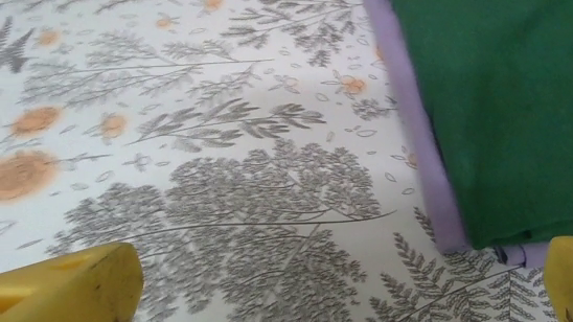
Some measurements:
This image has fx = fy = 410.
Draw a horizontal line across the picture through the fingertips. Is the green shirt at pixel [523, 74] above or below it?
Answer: The green shirt at pixel [523, 74] appears above the fingertips in the picture.
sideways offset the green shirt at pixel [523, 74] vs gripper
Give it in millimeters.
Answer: It comes to 104 millimeters to the right.
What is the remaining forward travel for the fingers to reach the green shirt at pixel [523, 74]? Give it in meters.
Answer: I'd say 0.143 meters.
